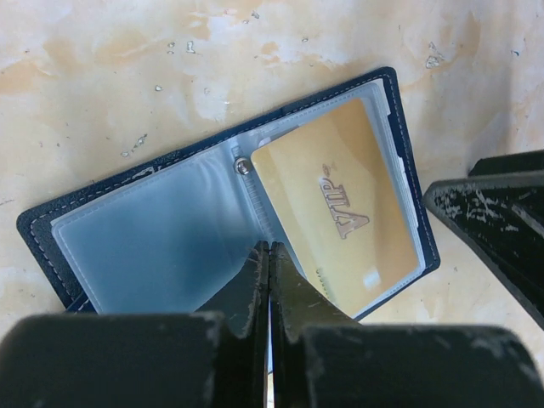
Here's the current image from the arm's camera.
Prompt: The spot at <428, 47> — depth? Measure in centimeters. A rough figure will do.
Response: ~17 centimeters

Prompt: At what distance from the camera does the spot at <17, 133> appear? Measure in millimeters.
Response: ~116 millimeters

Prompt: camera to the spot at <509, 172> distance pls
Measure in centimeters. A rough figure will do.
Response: ~18 centimeters

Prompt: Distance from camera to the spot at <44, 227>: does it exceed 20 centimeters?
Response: No

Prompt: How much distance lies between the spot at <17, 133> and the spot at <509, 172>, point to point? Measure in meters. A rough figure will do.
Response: ~0.21 meters

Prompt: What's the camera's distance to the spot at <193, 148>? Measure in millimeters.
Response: ~137 millimeters

